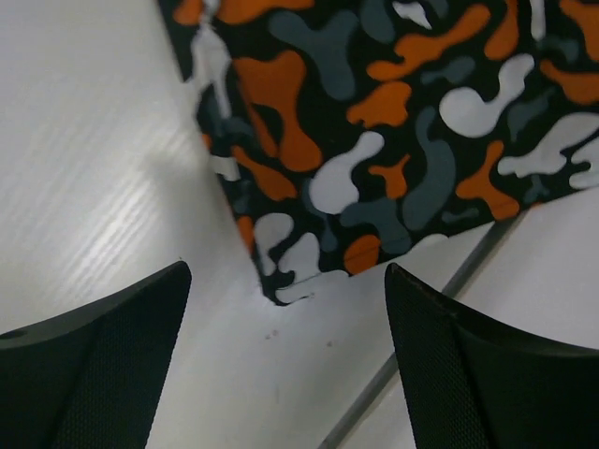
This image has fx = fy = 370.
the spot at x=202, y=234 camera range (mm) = 207
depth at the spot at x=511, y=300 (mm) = 261
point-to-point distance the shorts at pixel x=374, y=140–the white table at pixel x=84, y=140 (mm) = 154
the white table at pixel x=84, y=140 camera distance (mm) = 183
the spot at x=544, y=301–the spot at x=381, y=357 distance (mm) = 129
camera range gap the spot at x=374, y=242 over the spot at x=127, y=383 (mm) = 127
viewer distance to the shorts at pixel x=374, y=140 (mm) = 212
